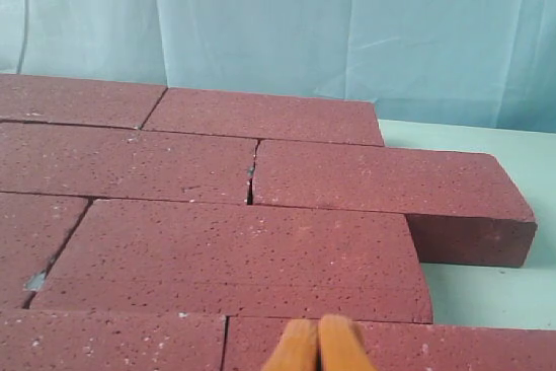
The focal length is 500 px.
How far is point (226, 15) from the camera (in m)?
0.645
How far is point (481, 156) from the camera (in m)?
0.494
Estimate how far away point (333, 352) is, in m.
0.097
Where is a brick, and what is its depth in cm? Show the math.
Position in the image: (469, 215)
Edge pixels: (253, 195), (532, 213)
Size in the image = sqrt((532 - 253)^2 + (213 - 195)^2) = 280 px
True size ≈ 23.1 cm
Distance from the camera = focal length * true size / size in the image = 500 * 23.1 / 280 = 41.2 cm
